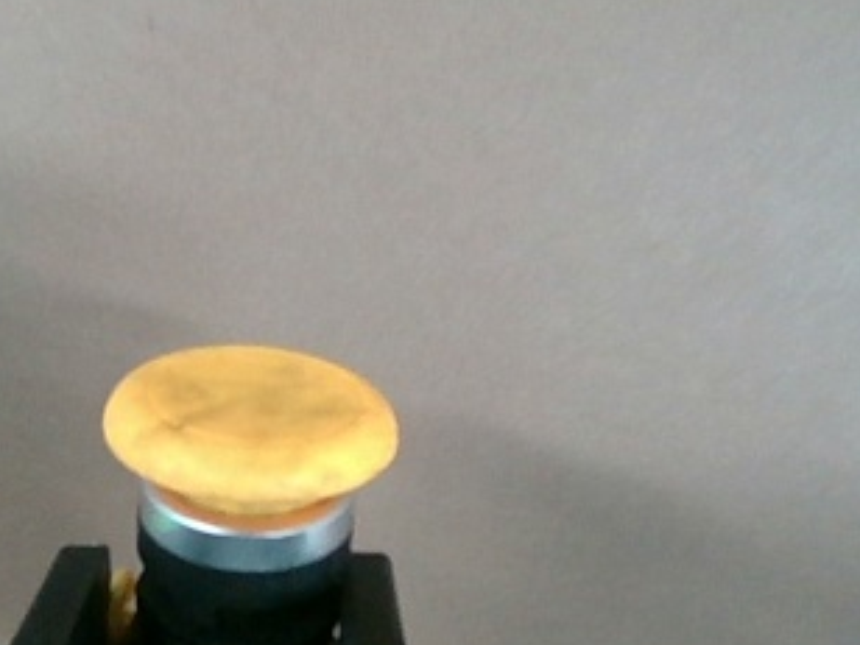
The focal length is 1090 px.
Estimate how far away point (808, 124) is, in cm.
24.5
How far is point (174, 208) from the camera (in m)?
0.251
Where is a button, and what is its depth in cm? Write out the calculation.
Location: (247, 431)
Opposite edges: (104, 436), (397, 436)
Apparent span = 397 − 104 = 293 px
Physical span ≈ 3.8 cm
Distance from the camera = focal length × physical span / apparent span = 1090 × 3.8 / 293 = 14.1 cm
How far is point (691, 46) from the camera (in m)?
0.245
